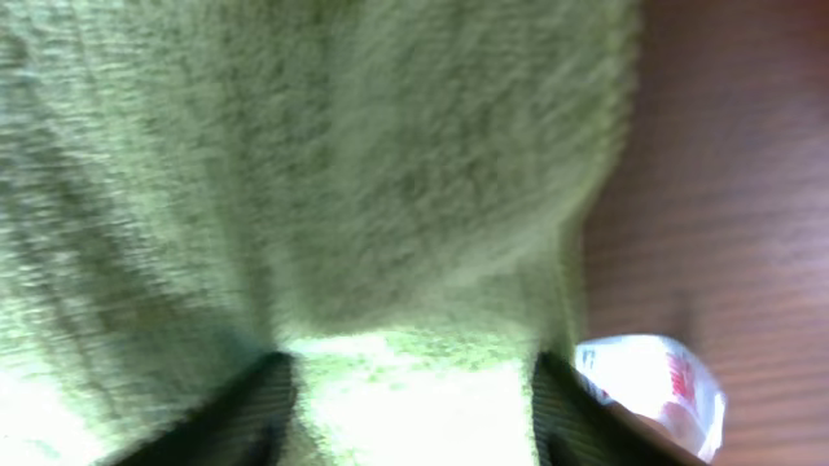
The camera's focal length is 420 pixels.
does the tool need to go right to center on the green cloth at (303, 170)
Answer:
no
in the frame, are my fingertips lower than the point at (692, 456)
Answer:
no
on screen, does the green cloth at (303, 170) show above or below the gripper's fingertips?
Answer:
above
